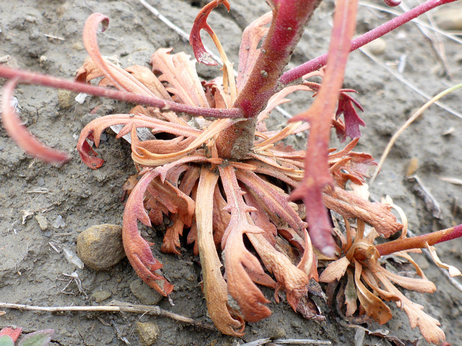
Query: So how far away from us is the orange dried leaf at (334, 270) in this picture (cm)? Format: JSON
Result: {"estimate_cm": 10.7}
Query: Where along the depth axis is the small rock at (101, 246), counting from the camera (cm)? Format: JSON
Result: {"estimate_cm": 9.7}
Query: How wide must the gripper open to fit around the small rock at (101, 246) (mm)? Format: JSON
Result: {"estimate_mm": 10}
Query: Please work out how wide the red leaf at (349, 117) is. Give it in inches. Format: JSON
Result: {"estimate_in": 0.3}
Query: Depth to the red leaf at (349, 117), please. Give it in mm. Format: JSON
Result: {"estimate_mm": 124}
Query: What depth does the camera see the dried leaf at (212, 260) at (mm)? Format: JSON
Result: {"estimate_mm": 93}
